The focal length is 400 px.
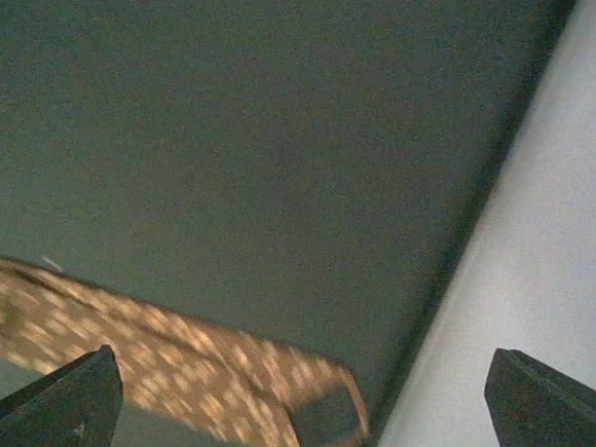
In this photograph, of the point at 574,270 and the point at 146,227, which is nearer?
the point at 574,270

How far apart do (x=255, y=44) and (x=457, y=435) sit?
11.02 inches

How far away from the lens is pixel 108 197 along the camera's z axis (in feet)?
0.840

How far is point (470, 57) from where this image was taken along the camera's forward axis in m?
0.296

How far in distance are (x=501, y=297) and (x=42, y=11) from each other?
347mm

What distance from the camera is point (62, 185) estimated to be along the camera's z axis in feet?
0.827

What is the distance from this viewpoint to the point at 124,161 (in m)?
0.258

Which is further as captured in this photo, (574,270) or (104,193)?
(104,193)

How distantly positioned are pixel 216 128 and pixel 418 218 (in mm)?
153

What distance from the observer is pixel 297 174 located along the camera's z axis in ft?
0.900

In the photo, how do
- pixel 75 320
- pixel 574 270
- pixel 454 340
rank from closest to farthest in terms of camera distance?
pixel 574 270 → pixel 75 320 → pixel 454 340

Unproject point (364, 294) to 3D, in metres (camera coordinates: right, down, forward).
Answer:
(0.046, 0.049, 0.277)

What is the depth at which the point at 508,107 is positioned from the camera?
11.80 inches

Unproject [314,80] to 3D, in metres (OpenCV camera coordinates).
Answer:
(0.012, -0.098, 0.279)

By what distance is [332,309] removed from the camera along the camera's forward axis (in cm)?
27.4

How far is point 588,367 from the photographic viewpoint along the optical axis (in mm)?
184

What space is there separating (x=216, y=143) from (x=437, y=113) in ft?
0.518

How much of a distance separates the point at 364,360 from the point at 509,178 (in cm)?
17.1

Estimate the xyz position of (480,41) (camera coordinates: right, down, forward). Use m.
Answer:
(0.134, -0.134, 0.298)

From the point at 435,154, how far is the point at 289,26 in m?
0.136

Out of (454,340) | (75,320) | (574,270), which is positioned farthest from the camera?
(454,340)

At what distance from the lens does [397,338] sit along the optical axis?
11.01 inches

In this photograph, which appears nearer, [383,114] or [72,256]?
[72,256]
